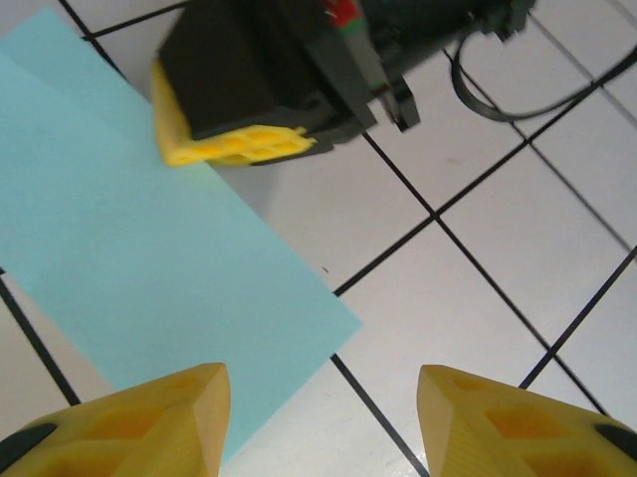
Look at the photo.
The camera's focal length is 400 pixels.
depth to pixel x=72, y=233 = 18 centimetres
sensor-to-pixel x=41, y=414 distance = 16 centimetres
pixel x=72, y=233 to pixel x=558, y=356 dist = 26 centimetres
